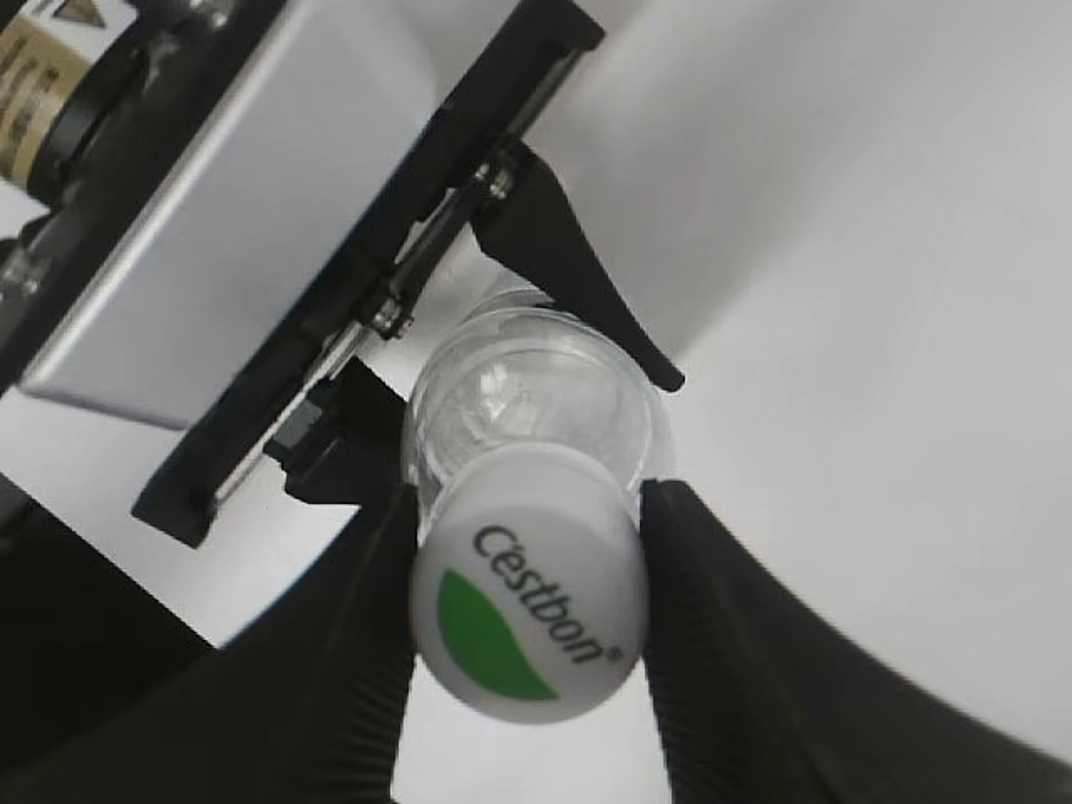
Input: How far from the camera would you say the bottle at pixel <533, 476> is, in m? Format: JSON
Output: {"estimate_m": 0.103}
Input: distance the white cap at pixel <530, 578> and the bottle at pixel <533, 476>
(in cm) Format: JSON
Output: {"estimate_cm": 1.3}
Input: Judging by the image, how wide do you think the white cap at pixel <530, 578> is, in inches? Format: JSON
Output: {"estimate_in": 1.1}
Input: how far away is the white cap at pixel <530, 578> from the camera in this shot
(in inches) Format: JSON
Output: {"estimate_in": 3.8}
